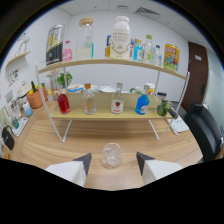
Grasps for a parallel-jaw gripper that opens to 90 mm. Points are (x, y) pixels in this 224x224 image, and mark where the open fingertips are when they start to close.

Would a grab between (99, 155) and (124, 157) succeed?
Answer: Yes

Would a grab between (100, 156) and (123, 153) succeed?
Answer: Yes

